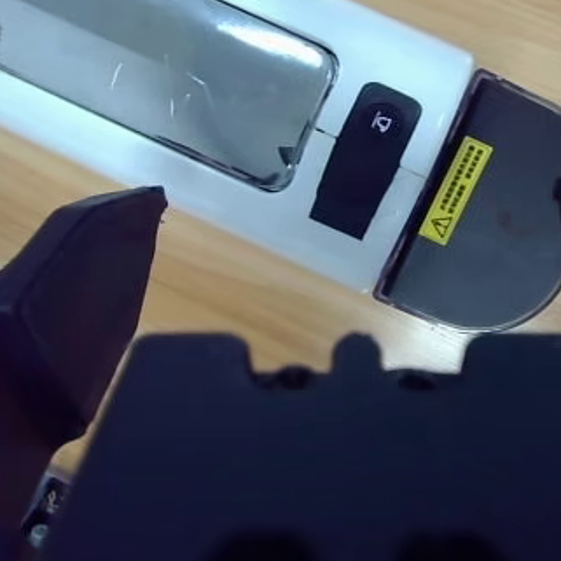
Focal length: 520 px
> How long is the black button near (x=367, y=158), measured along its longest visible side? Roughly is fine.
Approximately 2 inches
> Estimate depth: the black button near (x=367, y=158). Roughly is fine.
Approximately 6 inches
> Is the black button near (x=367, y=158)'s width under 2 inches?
Yes
